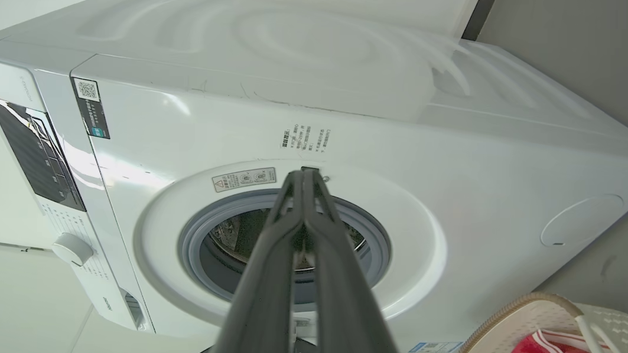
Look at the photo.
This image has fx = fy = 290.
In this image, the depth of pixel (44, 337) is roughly ninety-eight centimetres.
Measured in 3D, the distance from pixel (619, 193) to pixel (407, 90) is thirty-one centimetres.
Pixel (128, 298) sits fifty-four centimetres from the camera.
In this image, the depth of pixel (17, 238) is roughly one hundred twenty-one centimetres.
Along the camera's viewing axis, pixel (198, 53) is thirty-four centimetres out.
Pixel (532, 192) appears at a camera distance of thirty-eight centimetres.
